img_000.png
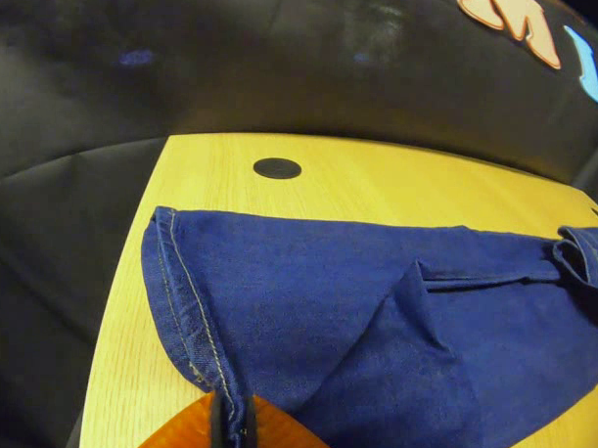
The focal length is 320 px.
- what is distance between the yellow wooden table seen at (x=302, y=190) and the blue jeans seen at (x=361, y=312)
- 18.0 centimeters
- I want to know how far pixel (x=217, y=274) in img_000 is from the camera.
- 17.9 centimeters
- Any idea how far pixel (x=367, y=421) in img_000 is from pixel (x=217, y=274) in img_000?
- 12.5 centimeters
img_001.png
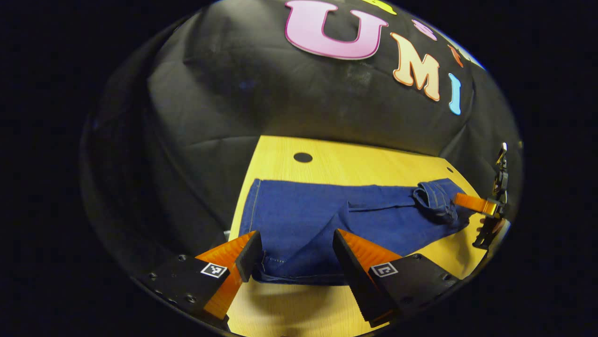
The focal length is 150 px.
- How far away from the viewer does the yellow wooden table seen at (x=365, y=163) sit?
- 43.5 centimeters
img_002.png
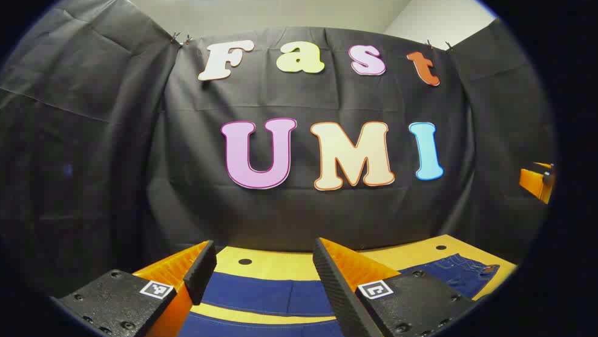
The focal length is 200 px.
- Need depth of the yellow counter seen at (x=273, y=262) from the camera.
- 74.6 centimeters
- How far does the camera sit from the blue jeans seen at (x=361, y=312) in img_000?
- 16.6 centimeters
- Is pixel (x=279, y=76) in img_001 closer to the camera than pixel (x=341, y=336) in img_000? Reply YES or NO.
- NO
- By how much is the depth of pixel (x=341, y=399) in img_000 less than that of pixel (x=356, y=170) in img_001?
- 27.3 centimeters
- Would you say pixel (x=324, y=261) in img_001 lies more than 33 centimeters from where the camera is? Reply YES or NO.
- NO
